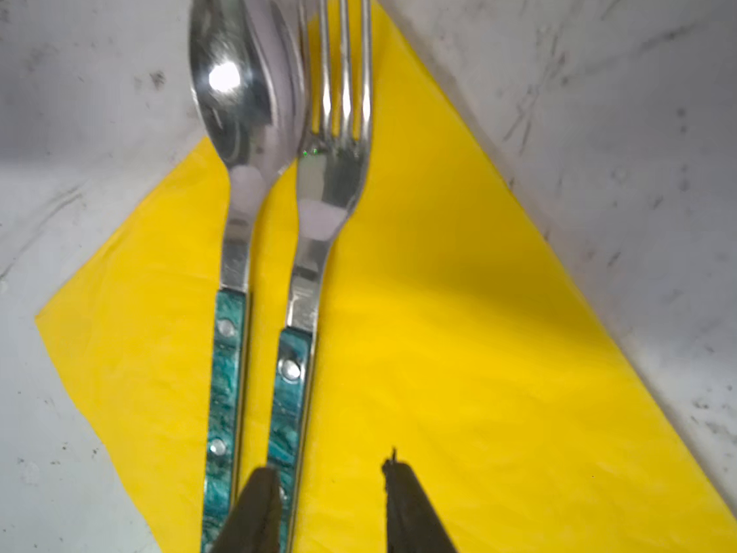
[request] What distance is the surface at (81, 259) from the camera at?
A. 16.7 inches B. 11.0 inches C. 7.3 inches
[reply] C.
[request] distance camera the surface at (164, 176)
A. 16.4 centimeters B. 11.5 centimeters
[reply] A.
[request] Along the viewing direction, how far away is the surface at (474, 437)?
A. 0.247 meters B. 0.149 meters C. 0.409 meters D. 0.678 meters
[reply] B.
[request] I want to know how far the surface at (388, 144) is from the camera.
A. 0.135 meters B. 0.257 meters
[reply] A.
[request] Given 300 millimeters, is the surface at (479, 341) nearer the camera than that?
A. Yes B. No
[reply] A.
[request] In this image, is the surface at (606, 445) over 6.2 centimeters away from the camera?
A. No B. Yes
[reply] B.
